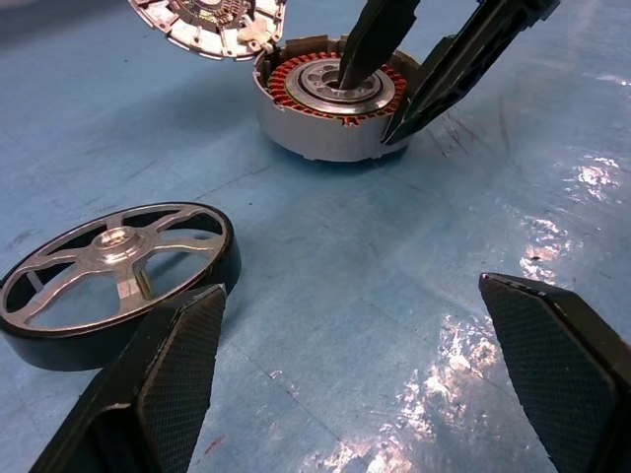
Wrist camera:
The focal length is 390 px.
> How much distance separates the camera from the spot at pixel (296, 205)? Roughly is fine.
The camera is 20 centimetres from the spot at pixel (296, 205).
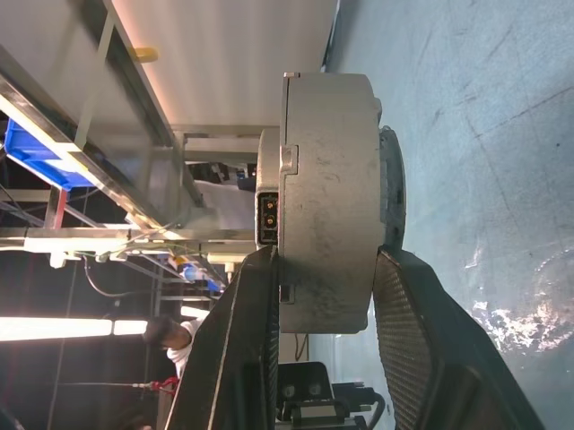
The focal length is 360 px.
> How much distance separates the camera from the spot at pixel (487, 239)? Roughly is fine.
The camera is 20 centimetres from the spot at pixel (487, 239).
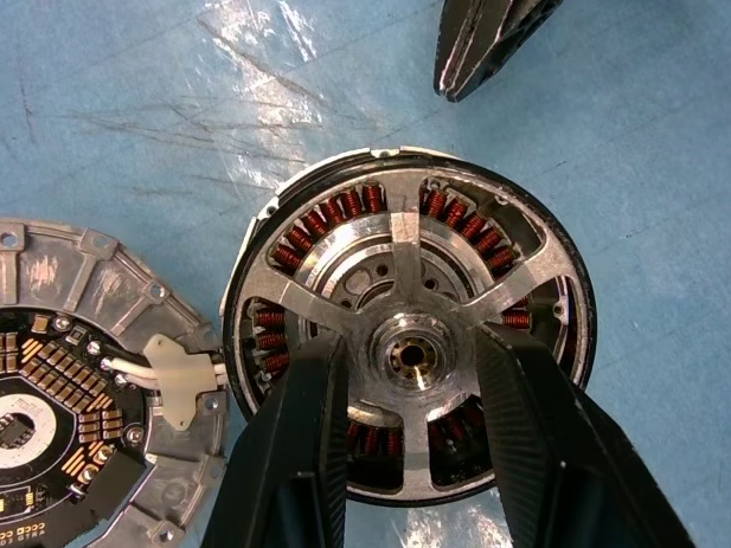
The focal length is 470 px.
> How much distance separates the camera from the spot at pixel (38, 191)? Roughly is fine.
The camera is 16 centimetres from the spot at pixel (38, 191).
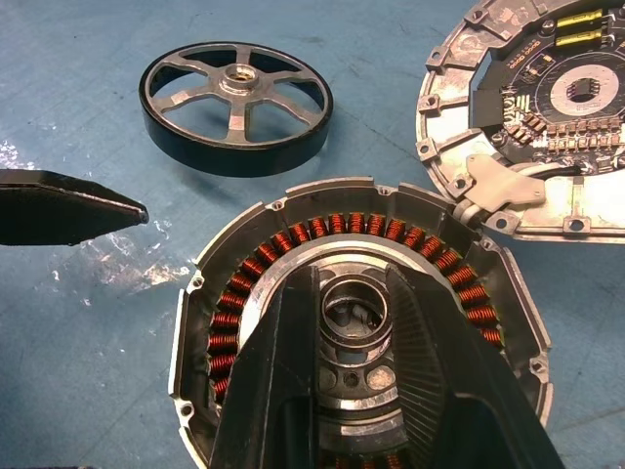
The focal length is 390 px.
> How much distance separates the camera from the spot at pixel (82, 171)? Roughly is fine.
The camera is 19 centimetres from the spot at pixel (82, 171).
